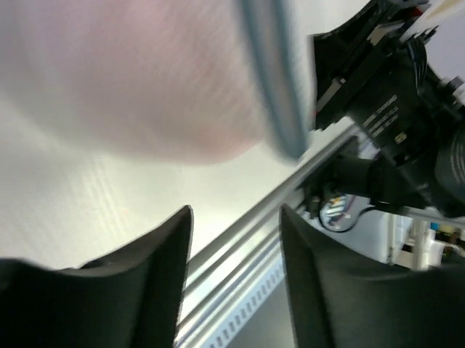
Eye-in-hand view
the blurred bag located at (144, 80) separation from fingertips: 133 mm
